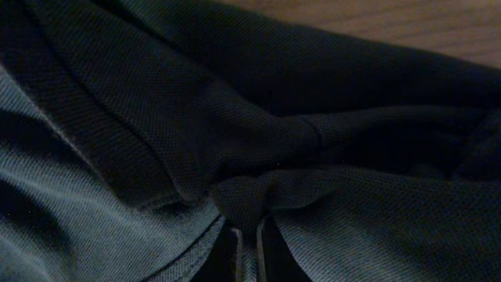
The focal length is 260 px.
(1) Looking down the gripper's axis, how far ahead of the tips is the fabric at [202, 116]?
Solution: approximately 17 millimetres
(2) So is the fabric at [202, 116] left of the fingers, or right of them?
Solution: left
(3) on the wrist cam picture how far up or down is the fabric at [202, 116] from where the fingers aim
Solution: up by 40 millimetres
